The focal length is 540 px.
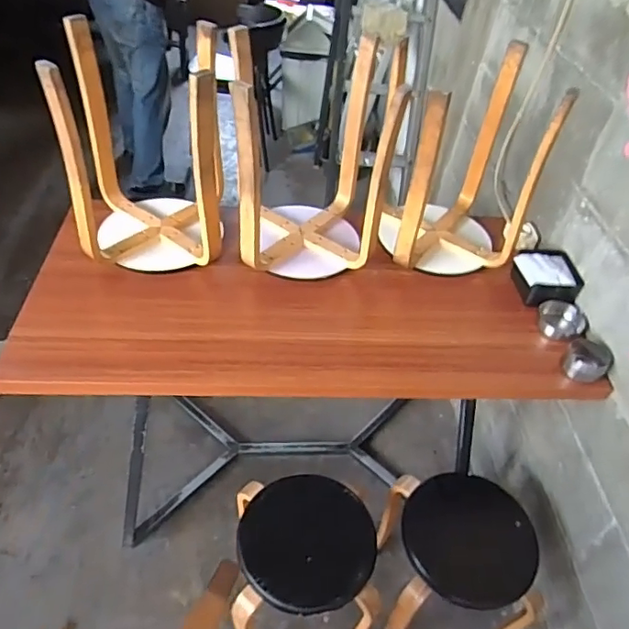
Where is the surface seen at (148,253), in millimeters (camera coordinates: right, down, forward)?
(-377, -139, 1229)

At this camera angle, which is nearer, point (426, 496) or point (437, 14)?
point (426, 496)

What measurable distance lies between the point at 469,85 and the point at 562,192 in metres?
0.800

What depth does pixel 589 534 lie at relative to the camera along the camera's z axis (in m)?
1.159

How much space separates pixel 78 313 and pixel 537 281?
3.239 ft

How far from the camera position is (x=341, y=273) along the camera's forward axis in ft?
4.111

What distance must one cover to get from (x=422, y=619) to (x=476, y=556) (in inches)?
15.89

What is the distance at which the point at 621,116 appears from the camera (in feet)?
3.696

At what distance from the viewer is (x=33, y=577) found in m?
1.417

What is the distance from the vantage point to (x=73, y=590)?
143.2 centimetres

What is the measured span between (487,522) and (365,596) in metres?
0.313

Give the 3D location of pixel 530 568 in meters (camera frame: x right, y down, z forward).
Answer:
(0.441, 0.519, 1.100)

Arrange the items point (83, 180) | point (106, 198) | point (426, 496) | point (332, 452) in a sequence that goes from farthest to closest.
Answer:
1. point (332, 452)
2. point (106, 198)
3. point (426, 496)
4. point (83, 180)

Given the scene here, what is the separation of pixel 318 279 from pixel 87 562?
1012mm

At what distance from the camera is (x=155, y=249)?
1235 mm

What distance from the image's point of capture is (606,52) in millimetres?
1192

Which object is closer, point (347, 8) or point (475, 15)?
point (475, 15)

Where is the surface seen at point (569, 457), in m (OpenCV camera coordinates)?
(0.582, 0.325, 1.229)

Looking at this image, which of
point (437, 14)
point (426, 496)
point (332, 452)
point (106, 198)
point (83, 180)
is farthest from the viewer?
point (437, 14)

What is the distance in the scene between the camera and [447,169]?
2.102 m

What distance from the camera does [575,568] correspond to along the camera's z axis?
47.05 inches

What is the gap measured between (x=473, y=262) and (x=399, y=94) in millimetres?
508

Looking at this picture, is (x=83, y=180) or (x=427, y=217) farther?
(x=427, y=217)
